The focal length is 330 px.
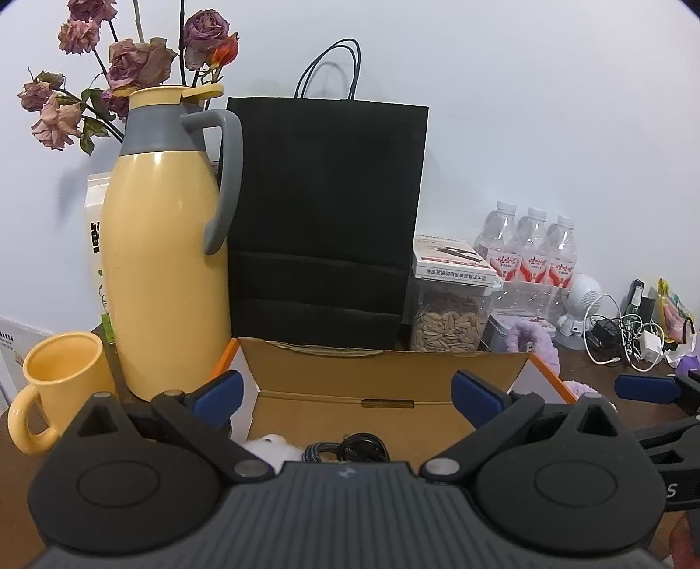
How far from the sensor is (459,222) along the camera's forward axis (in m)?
0.493

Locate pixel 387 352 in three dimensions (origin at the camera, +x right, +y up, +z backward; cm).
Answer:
(3.9, -5.9, -31.7)

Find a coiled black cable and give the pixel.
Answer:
(350, 449)

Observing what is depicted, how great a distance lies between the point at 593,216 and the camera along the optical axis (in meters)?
0.476

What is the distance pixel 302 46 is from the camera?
1.286 feet

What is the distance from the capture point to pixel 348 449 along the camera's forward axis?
0.217m

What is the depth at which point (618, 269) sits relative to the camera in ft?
1.678

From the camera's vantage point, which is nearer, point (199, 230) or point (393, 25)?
point (199, 230)

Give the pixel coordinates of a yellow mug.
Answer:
(57, 377)

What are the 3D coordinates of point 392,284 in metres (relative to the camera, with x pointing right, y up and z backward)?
(0.055, 0.010, -0.406)

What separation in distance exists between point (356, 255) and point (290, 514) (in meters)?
0.362

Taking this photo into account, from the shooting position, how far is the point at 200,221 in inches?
10.16

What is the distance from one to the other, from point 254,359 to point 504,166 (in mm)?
460

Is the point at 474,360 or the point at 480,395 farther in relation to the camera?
the point at 474,360

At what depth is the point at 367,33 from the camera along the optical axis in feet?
1.255

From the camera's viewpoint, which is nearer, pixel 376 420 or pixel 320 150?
pixel 376 420

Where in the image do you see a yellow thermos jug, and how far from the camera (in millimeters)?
(166, 245), 243 millimeters

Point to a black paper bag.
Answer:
(324, 210)

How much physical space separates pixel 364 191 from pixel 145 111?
0.840 feet

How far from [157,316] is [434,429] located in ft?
0.956

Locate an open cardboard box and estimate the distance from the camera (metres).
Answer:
[372,372], 0.325 metres

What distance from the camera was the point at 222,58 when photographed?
0.220 meters
